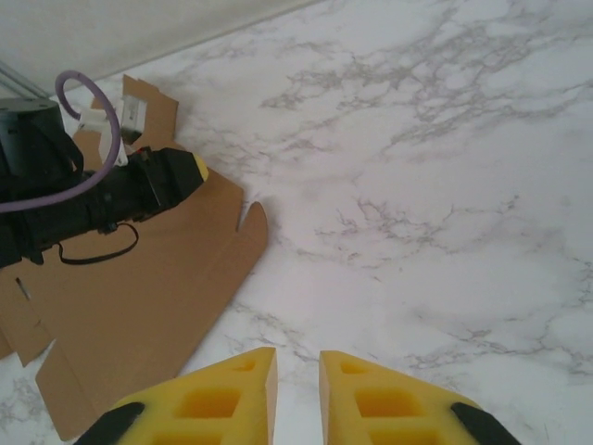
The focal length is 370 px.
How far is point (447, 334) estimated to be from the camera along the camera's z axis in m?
0.309

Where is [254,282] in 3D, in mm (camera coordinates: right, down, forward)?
(-47, 63, 406)

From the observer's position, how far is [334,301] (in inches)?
14.15

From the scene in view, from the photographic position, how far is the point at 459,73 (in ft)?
1.298

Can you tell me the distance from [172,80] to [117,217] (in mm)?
353

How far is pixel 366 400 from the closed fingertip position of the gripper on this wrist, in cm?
2.6

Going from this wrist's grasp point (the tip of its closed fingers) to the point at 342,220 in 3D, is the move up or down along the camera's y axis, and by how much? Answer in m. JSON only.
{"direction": "up", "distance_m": 0.042}

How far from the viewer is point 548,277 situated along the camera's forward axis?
29.4 cm

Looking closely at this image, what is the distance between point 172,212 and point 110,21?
1.311 ft

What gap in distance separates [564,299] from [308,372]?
224mm

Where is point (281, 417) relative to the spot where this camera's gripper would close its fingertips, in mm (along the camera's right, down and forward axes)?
(-15, 144, 247)

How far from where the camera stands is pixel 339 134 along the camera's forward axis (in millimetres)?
431

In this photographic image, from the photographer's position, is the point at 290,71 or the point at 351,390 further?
the point at 290,71

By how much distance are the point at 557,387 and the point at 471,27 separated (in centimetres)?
37.4

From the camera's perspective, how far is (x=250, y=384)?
2.77 inches

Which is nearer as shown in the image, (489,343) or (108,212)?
(489,343)

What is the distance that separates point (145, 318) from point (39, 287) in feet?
0.761

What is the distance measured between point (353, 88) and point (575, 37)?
0.739 feet

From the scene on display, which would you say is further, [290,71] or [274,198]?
[290,71]

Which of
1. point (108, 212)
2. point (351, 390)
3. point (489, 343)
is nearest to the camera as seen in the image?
point (351, 390)

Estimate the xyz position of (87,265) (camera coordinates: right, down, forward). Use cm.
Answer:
(-30.1, 5.8, 52.2)

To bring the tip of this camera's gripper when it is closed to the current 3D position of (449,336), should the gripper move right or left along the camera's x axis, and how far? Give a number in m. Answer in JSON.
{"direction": "right", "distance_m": 0.130}

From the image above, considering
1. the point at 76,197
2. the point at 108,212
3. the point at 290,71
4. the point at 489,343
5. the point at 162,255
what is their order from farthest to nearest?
1. the point at 290,71
2. the point at 162,255
3. the point at 108,212
4. the point at 76,197
5. the point at 489,343

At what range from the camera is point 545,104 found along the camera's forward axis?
34.6 cm

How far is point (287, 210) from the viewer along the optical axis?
42.2 centimetres

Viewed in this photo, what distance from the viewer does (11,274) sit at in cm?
59.2

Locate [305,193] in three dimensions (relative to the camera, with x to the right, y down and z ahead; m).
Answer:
(0.010, -0.037, 0.421)
